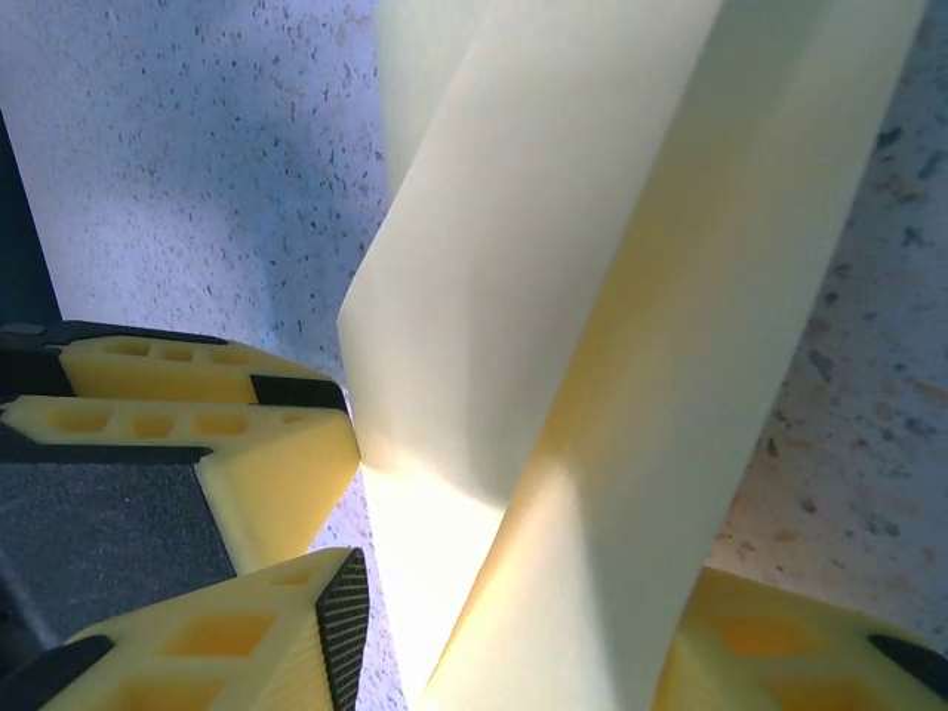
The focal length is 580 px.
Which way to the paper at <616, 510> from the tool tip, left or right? right
